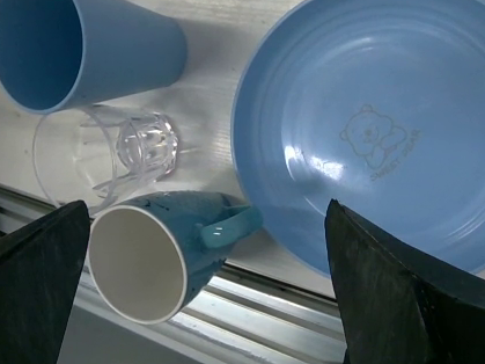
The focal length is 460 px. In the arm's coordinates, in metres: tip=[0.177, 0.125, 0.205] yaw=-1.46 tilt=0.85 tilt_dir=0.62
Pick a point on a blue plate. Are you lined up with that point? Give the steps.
Blue plate: at (398, 100)
Going straight down, the gripper lands at: (354, 144)
Error right in the image ≈ 0.028 m
Error up in the image ≈ 0.031 m
Image right, in the arm's axes = (cos(yaw), sin(yaw)) = (cos(-1.46), sin(-1.46)) = (0.111, -0.994)
Image up, in the arm's axes = (-sin(yaw), cos(yaw)) = (0.994, 0.111)
Move = error right × image right + error up × image up = 0.028 × (0.111, -0.994) + 0.031 × (0.994, 0.111) = (0.034, -0.024) m
Target = tip + move = (0.177, 0.125) + (0.034, -0.024) = (0.211, 0.101) m
Distance to move = √(0.034² + (-0.024)²) = 0.042 m
Lined up (within 0.02 m)? 0.042 ≥ 0.02, so no
